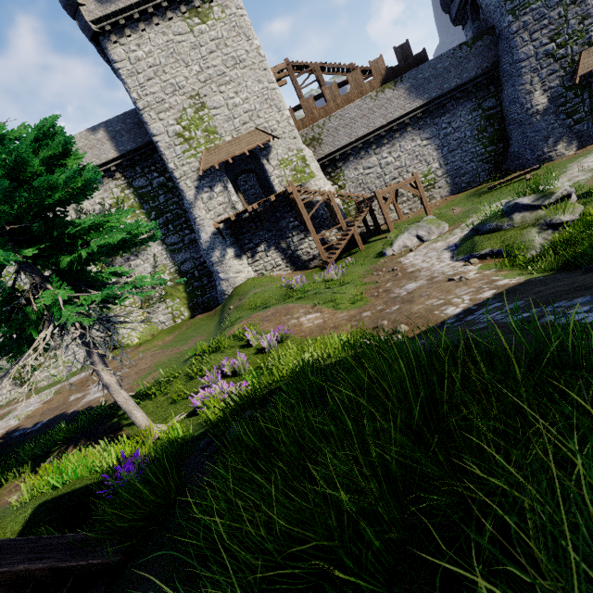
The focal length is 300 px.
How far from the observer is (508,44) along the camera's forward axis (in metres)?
20.5

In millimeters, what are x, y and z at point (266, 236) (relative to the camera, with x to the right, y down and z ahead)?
(-2391, -4746, 23547)

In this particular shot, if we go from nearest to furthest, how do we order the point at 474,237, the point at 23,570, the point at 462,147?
the point at 23,570 < the point at 474,237 < the point at 462,147

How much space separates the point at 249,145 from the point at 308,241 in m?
8.01

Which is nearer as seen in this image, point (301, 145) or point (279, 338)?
point (279, 338)

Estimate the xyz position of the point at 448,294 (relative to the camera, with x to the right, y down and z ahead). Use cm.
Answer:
(419, -6, 815)

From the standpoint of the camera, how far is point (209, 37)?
20469 millimetres

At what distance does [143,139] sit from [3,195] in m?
21.4

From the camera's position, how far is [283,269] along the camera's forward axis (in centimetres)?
2364

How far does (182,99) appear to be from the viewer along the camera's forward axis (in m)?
20.8

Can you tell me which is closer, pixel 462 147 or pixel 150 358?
pixel 150 358

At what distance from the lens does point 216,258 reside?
2250 cm

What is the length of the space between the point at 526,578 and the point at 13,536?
7.40m

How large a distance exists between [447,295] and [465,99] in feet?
77.0

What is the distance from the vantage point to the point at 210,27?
66.8 feet

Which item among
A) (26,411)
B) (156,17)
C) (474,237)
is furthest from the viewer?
(156,17)

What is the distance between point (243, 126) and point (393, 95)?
39.4 feet

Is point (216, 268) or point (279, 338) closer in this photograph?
point (279, 338)

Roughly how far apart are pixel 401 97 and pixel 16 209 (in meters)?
26.1

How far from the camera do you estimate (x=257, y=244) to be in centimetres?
2353

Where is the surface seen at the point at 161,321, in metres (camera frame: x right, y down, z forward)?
(-11.78, 2.15, 25.91)

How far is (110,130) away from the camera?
22.6 m

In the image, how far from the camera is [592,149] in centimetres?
1895
